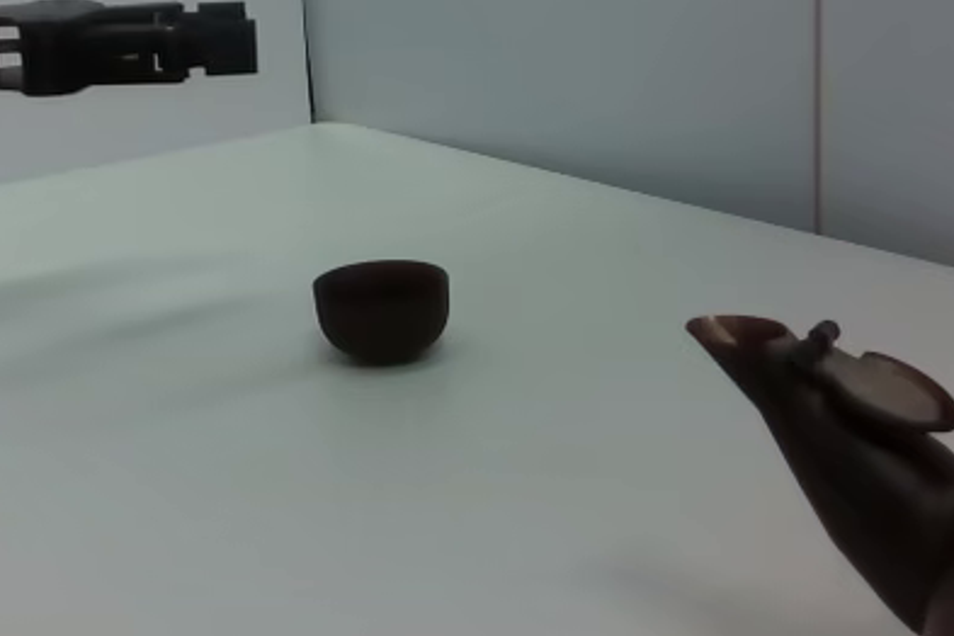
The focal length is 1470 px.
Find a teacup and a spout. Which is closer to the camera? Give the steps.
Teacup: at (382, 311), depth ~ 52.7 cm
Spout: at (838, 399), depth ~ 27.5 cm
Comparison: 27.5 < 52.7
Closer: spout
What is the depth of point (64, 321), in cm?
61.5
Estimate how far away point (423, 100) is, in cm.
89.9
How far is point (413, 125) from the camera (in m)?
0.911
